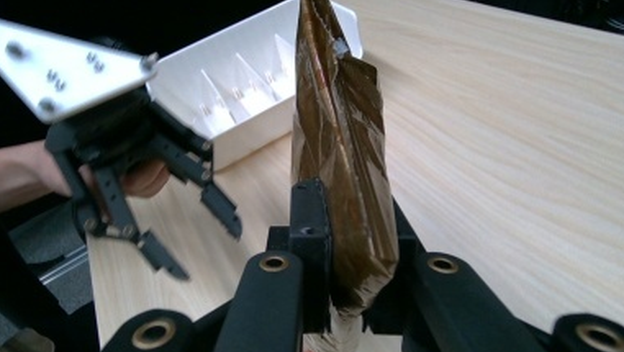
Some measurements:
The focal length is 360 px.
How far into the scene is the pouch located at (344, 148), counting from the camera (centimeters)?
7.6 centimeters
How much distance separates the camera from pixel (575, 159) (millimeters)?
303 millimeters
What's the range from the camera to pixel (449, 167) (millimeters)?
329 millimeters
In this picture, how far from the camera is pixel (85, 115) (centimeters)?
21.5 centimeters
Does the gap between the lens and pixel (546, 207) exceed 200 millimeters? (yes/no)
Yes
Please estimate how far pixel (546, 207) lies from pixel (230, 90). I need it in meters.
0.386 meters
